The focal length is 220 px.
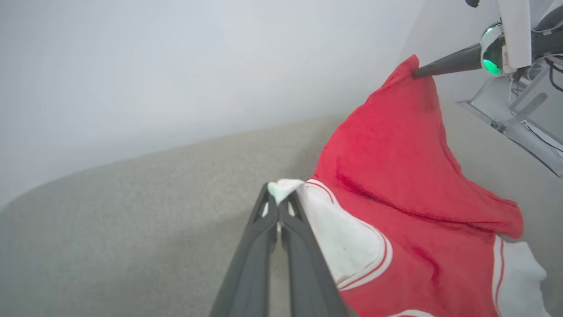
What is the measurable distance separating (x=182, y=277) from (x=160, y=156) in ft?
0.672

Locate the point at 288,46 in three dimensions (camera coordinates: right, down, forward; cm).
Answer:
(2.0, -23.7, 47.6)

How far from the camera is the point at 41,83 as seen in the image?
0.346 m

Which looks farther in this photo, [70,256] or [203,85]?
[203,85]

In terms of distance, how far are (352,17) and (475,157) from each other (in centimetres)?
41.1

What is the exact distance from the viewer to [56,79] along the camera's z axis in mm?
351

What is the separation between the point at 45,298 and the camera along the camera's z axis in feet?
0.716

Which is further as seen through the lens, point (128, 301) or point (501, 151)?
point (501, 151)

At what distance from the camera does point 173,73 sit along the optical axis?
0.426 meters

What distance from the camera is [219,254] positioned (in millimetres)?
263

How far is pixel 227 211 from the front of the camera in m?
0.303

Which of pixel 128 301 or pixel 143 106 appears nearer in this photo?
pixel 128 301

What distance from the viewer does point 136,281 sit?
0.774ft

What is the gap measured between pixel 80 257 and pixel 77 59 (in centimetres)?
31.6

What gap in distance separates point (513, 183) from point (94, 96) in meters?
0.846

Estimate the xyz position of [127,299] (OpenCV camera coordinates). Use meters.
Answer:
(-0.164, 0.159, 0.224)

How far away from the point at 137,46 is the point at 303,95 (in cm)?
38.8

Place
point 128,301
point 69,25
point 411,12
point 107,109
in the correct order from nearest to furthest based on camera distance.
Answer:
point 128,301 < point 69,25 < point 107,109 < point 411,12

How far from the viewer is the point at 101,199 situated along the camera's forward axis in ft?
0.997

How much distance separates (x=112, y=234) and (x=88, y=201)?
0.077 meters

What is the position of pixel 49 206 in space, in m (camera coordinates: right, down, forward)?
(-0.330, 0.078, 0.294)

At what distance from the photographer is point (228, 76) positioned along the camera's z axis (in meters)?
0.472

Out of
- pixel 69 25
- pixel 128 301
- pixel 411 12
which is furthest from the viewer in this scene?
pixel 411 12
